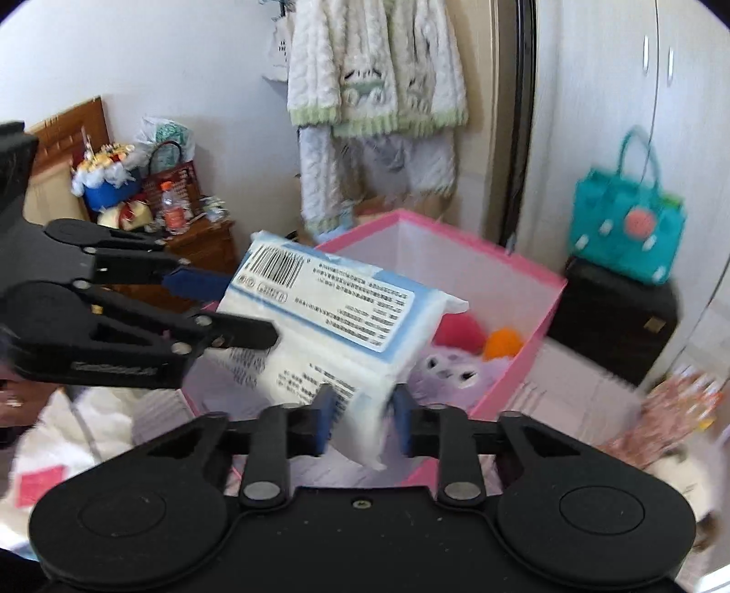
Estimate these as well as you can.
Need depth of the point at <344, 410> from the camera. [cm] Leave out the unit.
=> 14.7
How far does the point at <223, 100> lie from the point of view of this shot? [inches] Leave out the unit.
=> 42.3
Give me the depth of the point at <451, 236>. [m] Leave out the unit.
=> 0.340
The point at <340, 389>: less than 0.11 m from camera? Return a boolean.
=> false
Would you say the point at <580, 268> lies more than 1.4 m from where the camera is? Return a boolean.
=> false
